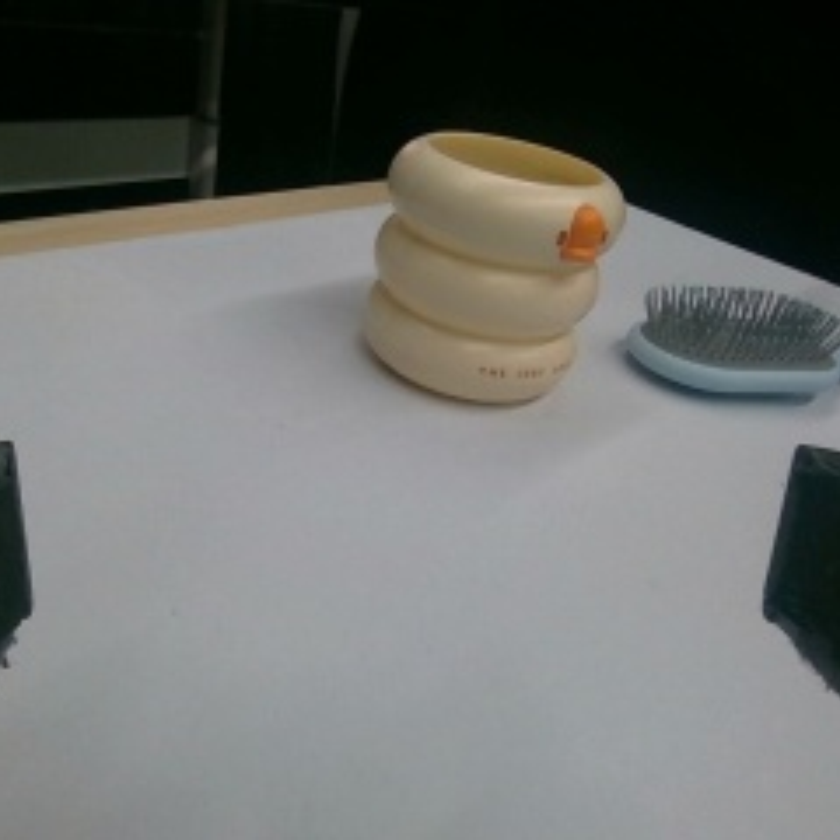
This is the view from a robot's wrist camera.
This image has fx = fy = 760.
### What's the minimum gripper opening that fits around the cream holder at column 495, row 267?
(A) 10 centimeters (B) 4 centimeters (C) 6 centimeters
(A) 10 centimeters

